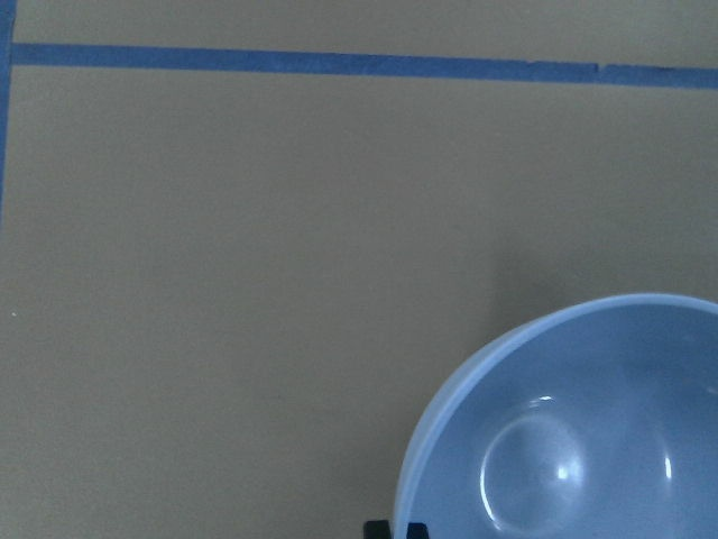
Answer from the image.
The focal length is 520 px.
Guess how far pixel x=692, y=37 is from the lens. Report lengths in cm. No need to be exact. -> 24 centimetres
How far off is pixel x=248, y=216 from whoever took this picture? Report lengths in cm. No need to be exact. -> 23 centimetres
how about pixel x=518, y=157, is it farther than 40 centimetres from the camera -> no
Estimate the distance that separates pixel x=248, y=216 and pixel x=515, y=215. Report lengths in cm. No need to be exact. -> 12 centimetres
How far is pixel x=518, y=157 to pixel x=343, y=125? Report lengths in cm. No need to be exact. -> 8 centimetres
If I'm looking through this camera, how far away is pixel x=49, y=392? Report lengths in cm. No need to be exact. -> 22 centimetres
